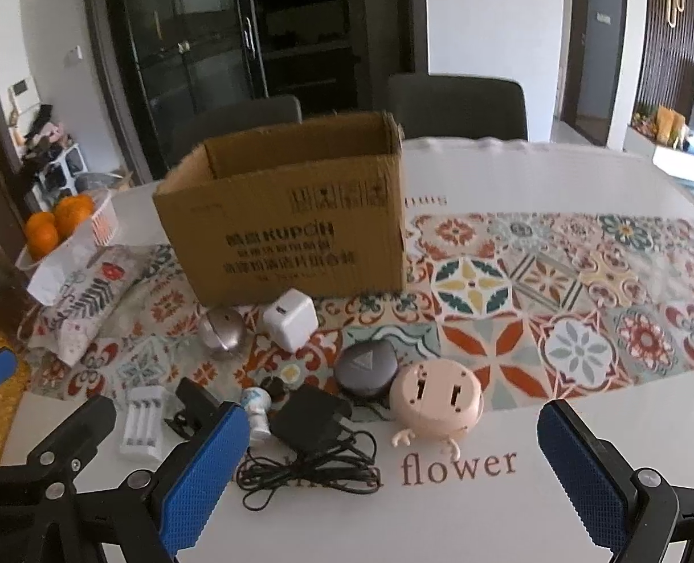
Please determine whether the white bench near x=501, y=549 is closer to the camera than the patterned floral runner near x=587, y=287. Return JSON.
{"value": true}
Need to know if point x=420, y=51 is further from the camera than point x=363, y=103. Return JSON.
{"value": false}
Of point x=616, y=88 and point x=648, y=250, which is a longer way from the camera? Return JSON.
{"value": "point x=616, y=88"}
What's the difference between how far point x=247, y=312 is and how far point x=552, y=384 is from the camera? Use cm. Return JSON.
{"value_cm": 12.0}
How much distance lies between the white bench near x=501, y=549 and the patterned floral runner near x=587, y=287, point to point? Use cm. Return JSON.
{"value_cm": 29.5}
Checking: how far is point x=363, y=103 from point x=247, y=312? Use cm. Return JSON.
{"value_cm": 155.3}
